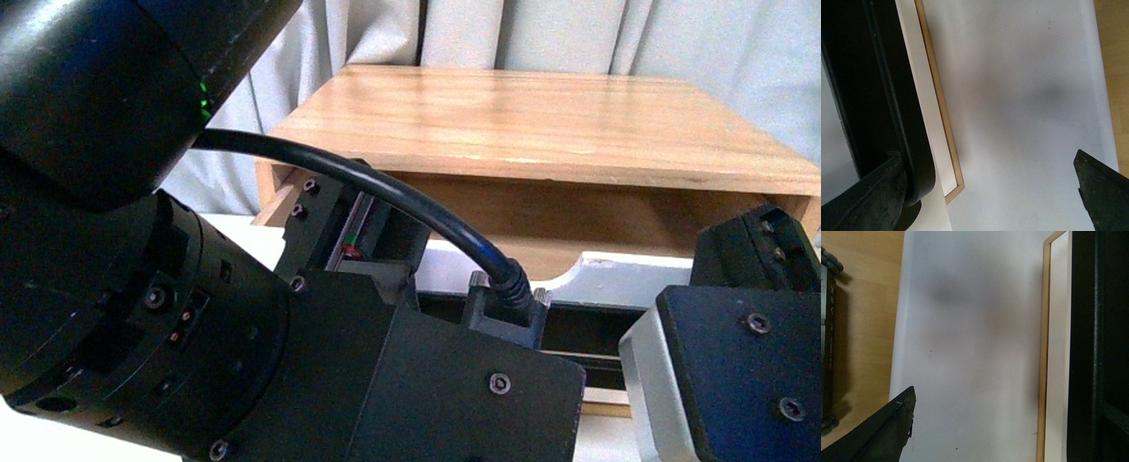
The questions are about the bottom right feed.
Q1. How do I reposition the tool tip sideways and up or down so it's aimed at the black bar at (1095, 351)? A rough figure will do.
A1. 0.04 m right / 0.03 m up

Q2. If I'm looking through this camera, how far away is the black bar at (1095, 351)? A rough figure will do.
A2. Approx. 0.08 m

